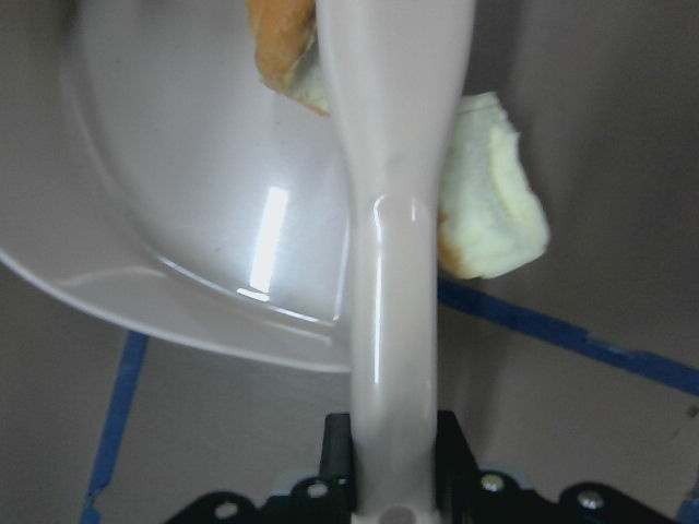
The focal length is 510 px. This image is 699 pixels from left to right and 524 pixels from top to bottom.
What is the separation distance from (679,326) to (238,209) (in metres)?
0.18

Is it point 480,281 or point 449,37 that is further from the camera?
point 480,281

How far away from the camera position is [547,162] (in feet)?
0.64

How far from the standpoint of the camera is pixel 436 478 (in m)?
0.14

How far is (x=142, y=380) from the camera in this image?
237 mm

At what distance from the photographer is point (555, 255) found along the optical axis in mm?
199

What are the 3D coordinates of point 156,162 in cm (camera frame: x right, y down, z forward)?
(-8.5, -4.4, 22.2)

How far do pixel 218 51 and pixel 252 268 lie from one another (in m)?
0.09

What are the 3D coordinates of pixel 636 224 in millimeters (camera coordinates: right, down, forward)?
(108, -14, 193)

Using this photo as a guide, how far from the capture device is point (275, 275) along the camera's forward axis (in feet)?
0.68

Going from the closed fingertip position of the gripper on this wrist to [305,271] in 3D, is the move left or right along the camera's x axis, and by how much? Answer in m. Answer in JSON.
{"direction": "left", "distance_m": 0.031}

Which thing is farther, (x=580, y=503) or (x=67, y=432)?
(x=67, y=432)

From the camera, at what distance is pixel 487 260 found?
0.566 feet

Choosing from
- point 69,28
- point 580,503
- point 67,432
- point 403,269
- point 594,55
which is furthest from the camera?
point 67,432

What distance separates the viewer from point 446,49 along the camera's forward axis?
0.14 meters

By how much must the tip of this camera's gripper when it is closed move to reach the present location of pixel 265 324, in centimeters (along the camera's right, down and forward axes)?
(-4.6, -3.3, 4.2)

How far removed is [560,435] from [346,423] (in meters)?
0.11

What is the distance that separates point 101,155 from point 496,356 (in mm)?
191

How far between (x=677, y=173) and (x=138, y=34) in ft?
0.73

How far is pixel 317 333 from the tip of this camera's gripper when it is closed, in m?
0.06

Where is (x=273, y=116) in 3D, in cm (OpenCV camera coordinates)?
(-3.3, -6.2, 21.7)

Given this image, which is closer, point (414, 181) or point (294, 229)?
point (414, 181)

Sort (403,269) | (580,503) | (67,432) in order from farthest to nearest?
(67,432) → (403,269) → (580,503)

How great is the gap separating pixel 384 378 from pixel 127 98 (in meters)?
0.17

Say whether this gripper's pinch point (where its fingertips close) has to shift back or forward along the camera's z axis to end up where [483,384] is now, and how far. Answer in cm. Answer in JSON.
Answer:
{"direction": "forward", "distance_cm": 5.0}

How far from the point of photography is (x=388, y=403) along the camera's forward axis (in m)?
0.13

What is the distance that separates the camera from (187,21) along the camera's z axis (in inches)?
8.18
